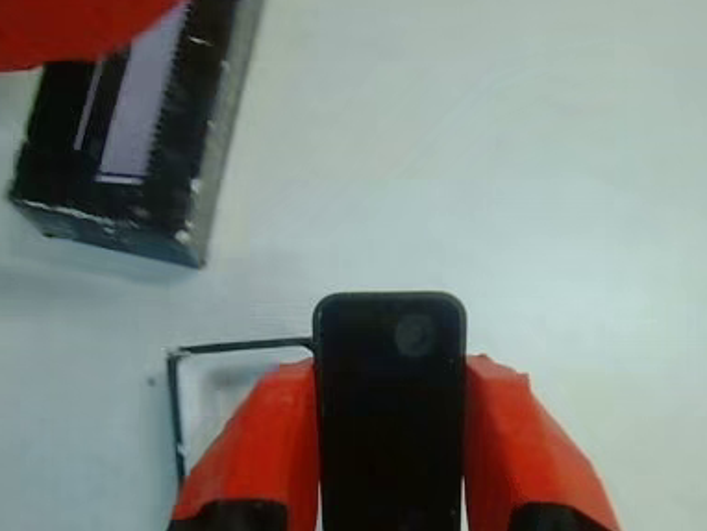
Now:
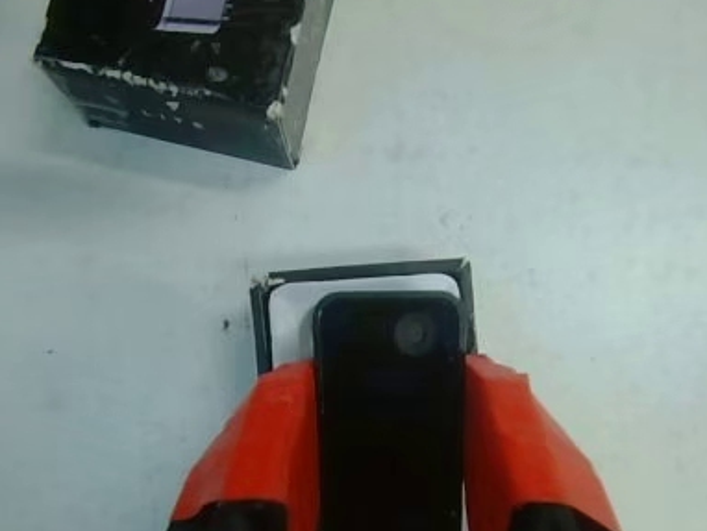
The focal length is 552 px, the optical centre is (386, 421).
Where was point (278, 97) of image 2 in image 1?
[185, 228]
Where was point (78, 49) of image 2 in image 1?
[38, 192]
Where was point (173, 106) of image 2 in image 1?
[109, 231]
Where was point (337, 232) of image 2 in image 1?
[234, 314]
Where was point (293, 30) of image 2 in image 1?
[194, 184]
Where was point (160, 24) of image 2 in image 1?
[98, 177]
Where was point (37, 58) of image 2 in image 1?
[9, 199]
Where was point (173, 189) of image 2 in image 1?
[109, 283]
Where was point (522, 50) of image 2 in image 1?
[368, 185]
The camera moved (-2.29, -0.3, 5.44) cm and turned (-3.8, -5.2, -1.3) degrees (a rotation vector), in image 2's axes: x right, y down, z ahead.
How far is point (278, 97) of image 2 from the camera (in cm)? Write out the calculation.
In image 1: (185, 228)
Lens distortion: small
Corrected for the turn = (185, 228) rotated by (3.8, 5.2, 1.3) degrees = (240, 188)
Disparity in y = 188 - 97 = 91 px
Pixels from centre = 188 - 421 = -233 px
Depth = (focal length * move down - pixels from centre * move ahead) / disparity = (552 * (-0.3) - (-233) * 5.44) / 91 = (-165.6 - (-1267.52)) / 91 = 1101.92 / 91 = 12.1 cm
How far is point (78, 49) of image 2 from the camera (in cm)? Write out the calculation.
In image 1: (38, 192)
Lens distortion: small
Corrected for the turn = (38, 192) rotated by (3.8, 5.2, 1.3) degrees = (101, 154)
Disparity in y = 154 - 49 = 105 px
Pixels from centre = 154 - 421 = -267 px
Depth = (focal length * move down - pixels from centre * move ahead) / disparity = (552 * (-0.3) - (-267) * 5.44) / 105 = (-165.6 - (-1452.48)) / 105 = 1286.88 / 105 = 12.3 cm
